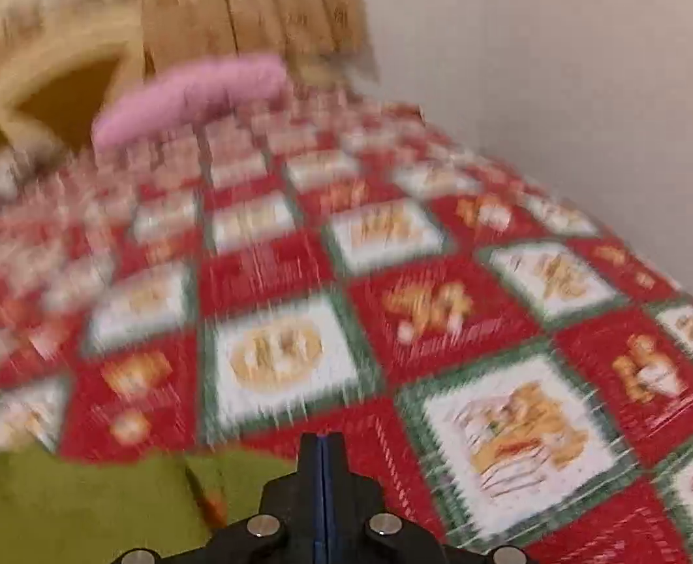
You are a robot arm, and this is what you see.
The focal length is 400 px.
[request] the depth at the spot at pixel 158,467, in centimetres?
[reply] 14.9 cm
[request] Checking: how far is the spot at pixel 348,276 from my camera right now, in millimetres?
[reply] 265 mm
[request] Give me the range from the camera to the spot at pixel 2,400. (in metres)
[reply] 0.206 m
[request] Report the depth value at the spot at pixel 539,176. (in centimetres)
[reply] 136.4 cm
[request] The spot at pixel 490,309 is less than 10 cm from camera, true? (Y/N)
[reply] N
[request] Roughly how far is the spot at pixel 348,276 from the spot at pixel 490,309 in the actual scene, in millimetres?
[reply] 94 mm
